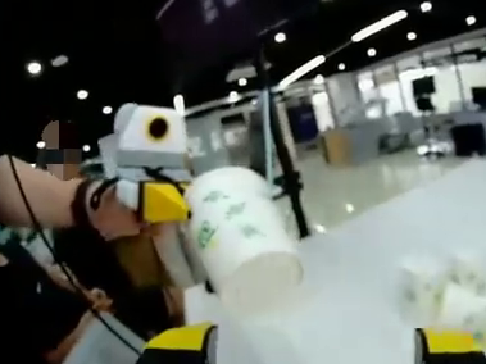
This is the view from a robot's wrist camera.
depth to pixel (382,156)	4.93 meters.
true distance pixel (382,156) to pixel (357,172)	0.92 meters.
greater camera distance (pixel (357,172), pixel (331,289))	Pixel (357,172).
